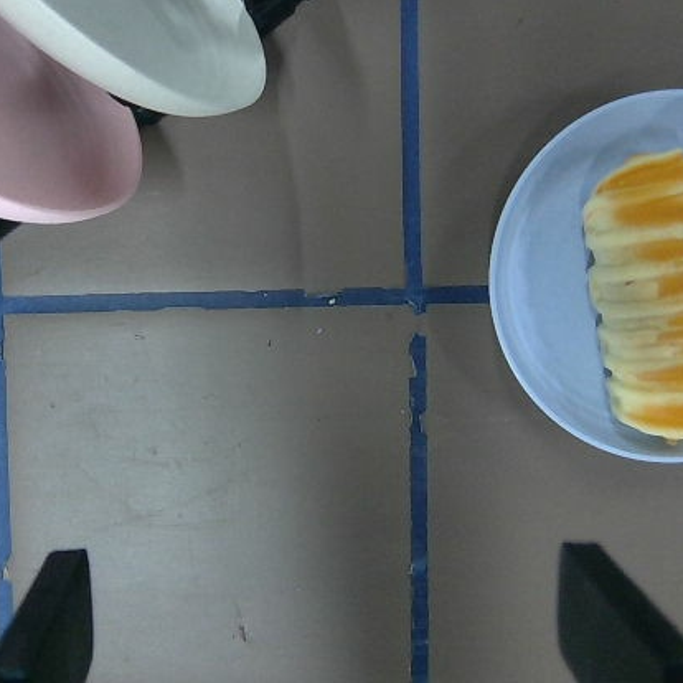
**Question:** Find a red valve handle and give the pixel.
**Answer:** The camera can't see the red valve handle from here.

**Question:** Find the bread and give the pixel.
**Answer:** <662, 297>

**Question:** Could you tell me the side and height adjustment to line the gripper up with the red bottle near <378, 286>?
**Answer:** This image doesn't seem to have a red bottle in it.

**Question:** Point to a plate.
**Answer:** <536, 273>

